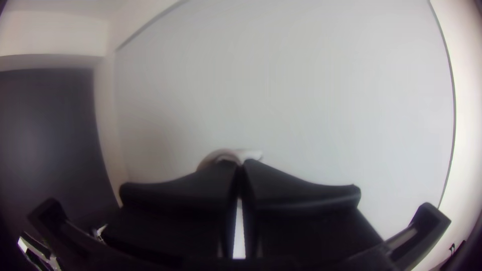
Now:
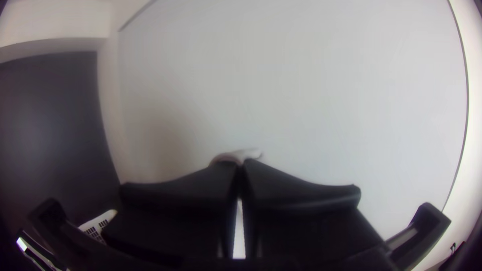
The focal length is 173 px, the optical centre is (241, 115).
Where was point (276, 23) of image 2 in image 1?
[263, 50]
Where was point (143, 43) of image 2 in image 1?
[139, 64]
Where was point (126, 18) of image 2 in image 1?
[123, 38]
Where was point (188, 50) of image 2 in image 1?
[182, 74]
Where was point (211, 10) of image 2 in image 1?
[203, 36]
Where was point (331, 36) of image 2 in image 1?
[314, 61]
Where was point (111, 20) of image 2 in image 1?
[108, 38]
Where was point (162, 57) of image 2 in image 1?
[158, 80]
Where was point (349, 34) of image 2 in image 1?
[331, 58]
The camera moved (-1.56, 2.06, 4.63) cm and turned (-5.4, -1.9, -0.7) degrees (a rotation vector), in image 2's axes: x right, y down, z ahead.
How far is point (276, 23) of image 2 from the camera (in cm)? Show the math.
Match in image 1: (263, 50)
Lens distortion: too large to triangulate
Estimated depth ≈ 49.1 cm
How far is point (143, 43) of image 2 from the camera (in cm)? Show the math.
Match in image 1: (139, 64)
Lens distortion: too large to triangulate
Estimated depth ≈ 79.1 cm
